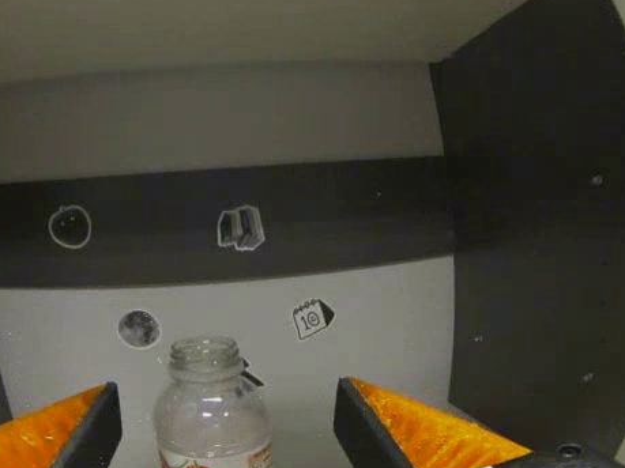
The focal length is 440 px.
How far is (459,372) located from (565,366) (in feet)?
0.581

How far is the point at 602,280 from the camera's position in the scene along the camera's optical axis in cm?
24.8

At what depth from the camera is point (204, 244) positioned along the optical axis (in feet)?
1.268

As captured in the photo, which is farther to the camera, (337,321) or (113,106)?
(337,321)

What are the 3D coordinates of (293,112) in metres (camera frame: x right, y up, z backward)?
(-0.016, 0.129, -0.400)

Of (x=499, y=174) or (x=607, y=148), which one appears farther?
(x=499, y=174)

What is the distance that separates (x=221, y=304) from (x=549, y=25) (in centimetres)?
38.3

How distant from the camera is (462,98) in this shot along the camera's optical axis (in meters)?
0.390

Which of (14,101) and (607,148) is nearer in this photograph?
(607,148)

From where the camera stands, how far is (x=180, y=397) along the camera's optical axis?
0.630 ft

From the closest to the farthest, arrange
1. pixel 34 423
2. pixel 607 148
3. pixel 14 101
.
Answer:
pixel 34 423 → pixel 607 148 → pixel 14 101

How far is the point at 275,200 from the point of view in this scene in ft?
1.315

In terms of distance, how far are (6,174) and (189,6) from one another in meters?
0.246

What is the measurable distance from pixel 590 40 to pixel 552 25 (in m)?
0.042

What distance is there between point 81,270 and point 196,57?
0.243 meters

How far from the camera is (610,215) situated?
23.7cm

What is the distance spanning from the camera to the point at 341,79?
41.0 centimetres

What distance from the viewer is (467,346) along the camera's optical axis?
1.413 feet

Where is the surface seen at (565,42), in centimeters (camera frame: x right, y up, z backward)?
(18.5, 14.2, -24.2)

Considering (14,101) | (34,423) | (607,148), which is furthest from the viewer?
(14,101)

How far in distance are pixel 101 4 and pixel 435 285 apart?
0.418 m

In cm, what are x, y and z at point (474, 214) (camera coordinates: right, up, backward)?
(15.7, 1.9, -40.5)

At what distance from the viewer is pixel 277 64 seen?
392 millimetres
